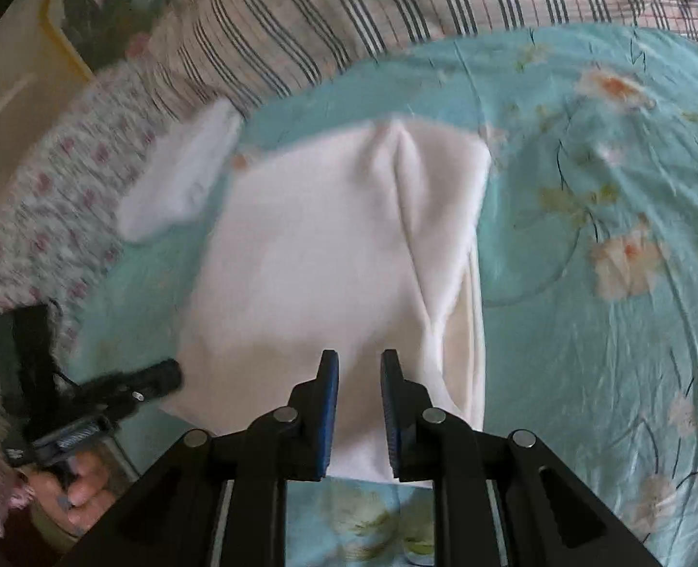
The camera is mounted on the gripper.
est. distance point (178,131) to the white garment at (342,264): 74.0cm
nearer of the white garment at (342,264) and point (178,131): the white garment at (342,264)
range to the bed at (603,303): 12.2cm
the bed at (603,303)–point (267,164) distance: 30.1cm
